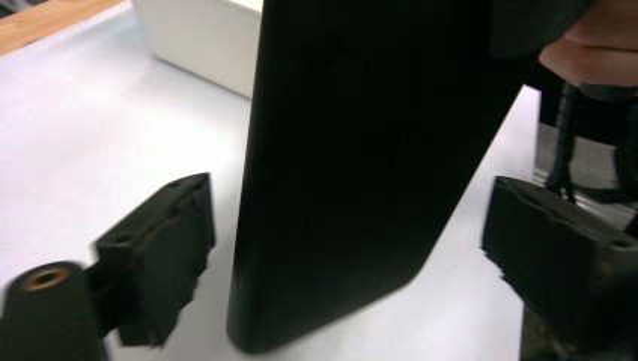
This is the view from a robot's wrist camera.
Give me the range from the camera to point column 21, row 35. Approximately 14.2 inches.
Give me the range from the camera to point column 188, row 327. Approximately 7.6 inches.
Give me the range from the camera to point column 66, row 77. Approximately 12.0 inches.
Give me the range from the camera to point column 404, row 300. Approximately 8.7 inches.
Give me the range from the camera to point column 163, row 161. Approximately 10.3 inches.
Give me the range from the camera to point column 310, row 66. Approximately 3.0 inches.
